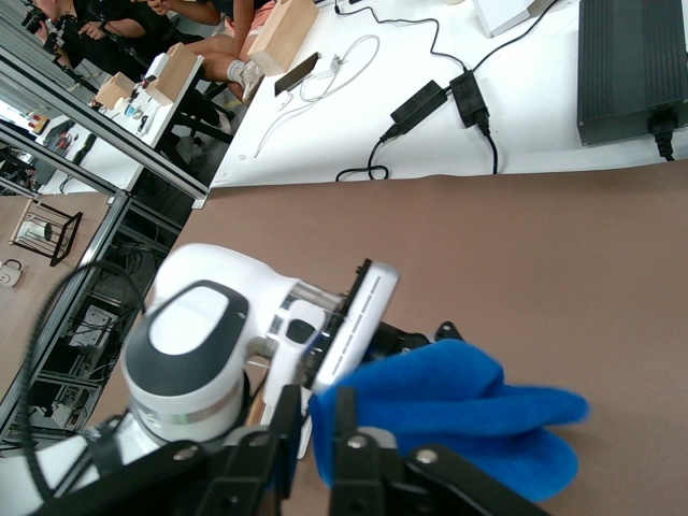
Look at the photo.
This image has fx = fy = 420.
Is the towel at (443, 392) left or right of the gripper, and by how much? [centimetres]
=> right by 5.8
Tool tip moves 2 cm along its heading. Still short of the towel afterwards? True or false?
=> true
